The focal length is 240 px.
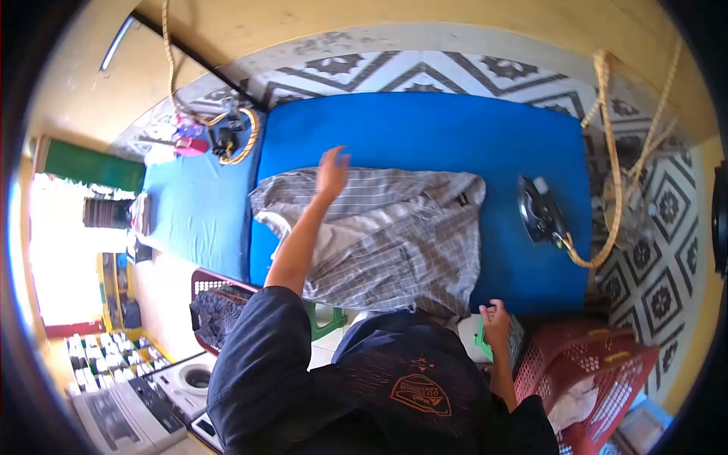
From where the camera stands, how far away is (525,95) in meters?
0.557

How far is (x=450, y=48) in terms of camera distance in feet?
1.464

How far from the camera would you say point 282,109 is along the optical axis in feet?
2.565

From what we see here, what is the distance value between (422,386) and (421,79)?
743 mm

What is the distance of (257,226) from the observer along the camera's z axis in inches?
29.20

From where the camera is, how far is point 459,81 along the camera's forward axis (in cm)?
57.3

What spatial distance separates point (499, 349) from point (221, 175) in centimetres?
111.3

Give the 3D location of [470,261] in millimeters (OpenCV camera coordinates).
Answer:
(264, 114, 596)

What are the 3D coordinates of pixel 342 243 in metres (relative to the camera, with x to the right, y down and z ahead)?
(-0.093, 0.069, 0.692)

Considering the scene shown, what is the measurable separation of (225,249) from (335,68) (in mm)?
759

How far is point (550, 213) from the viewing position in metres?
0.527

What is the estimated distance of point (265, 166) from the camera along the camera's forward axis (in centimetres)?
78.4

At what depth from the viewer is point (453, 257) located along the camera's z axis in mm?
619

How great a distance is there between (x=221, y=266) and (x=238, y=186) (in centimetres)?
32.5

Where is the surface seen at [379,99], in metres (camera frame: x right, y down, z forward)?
(0.019, -0.427, 0.750)

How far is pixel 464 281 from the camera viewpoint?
586 mm
